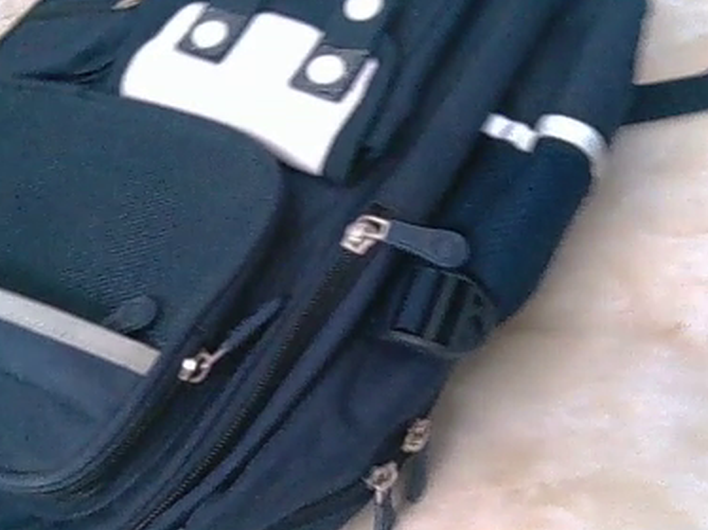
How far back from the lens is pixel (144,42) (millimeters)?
347 mm

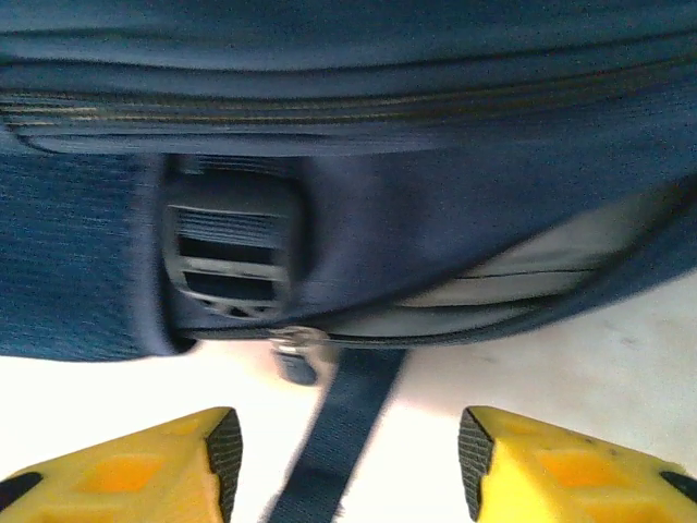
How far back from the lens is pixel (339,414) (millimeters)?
166 mm

